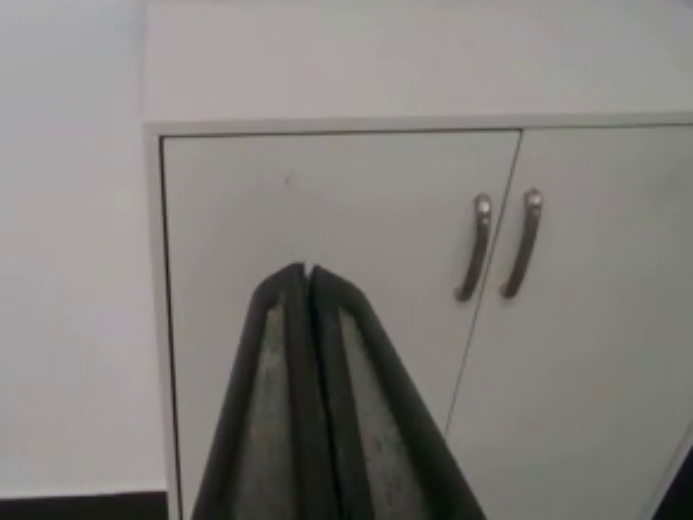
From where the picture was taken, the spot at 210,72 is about 60.8 centimetres away.
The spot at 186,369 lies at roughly 64.1 centimetres from the camera.
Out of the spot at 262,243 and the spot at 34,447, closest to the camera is the spot at 262,243.
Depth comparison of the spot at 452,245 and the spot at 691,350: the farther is the spot at 691,350.
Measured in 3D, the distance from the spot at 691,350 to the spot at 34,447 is 85.6 centimetres.
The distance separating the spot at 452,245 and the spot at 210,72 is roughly 23.5 centimetres.
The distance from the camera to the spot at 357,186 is 58.9 centimetres.
